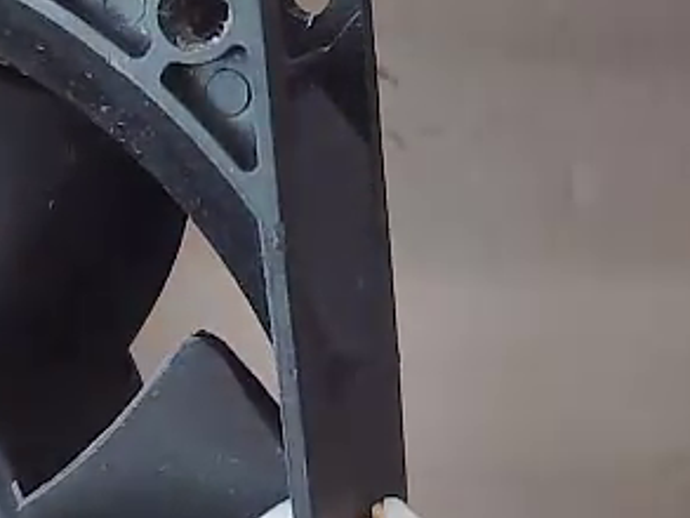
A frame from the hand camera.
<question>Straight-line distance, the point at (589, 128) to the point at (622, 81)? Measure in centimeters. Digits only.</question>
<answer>1.0</answer>
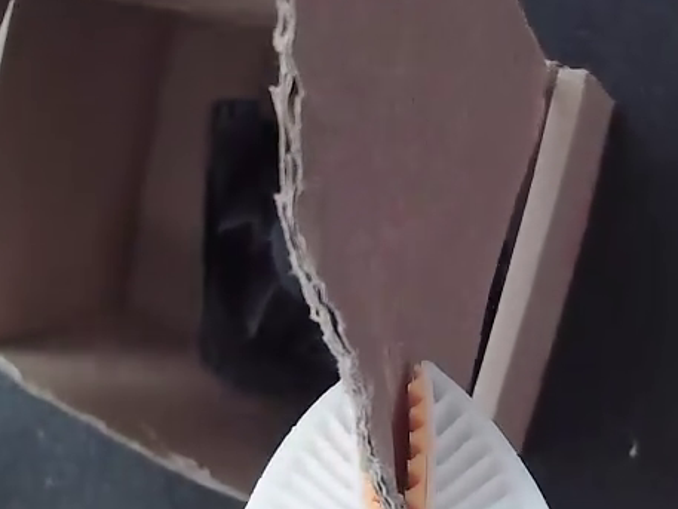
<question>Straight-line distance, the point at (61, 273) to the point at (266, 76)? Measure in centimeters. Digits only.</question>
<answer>10.6</answer>
